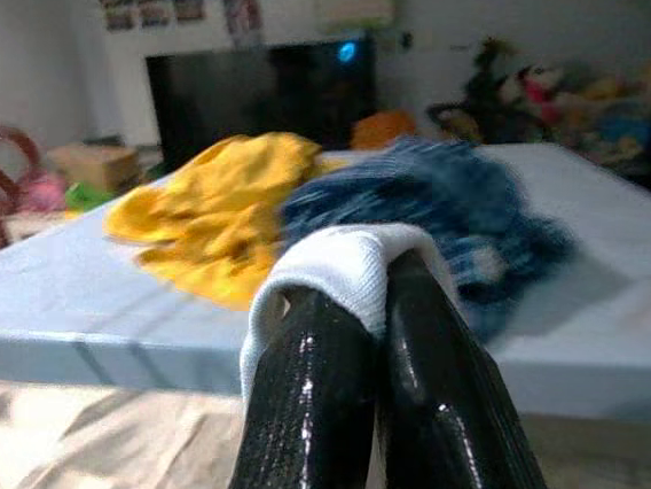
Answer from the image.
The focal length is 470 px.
From the spot at pixel (431, 186) to the cloth at (340, 263) it is 29.2 centimeters.
The z-distance from the camera to the cloth at (340, 263) is 7.3 centimeters.
In camera coordinates, the spot at pixel (327, 187) has a depth of 36.3 centimeters.
Measured from the camera, the spot at pixel (502, 266) is 33.5 centimeters away.
The 3D distance between the spot at pixel (59, 319) and the spot at pixel (383, 171) comes to 27.9 centimeters.
